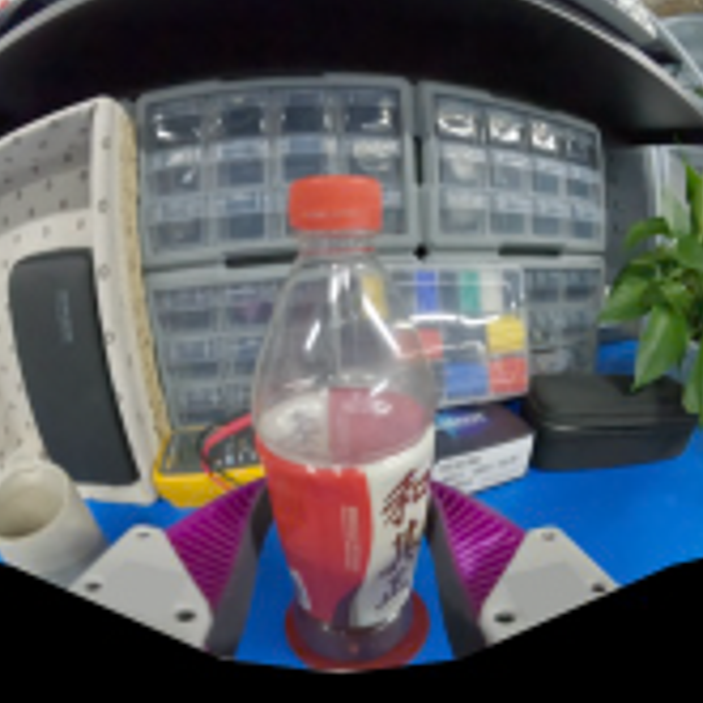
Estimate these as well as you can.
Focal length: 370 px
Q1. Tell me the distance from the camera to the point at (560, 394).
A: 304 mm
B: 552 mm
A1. A

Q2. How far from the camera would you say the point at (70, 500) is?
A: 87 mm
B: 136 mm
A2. B

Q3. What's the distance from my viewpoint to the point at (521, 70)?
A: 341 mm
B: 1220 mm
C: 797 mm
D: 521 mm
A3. A

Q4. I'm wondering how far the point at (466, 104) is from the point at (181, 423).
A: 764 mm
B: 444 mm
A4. B

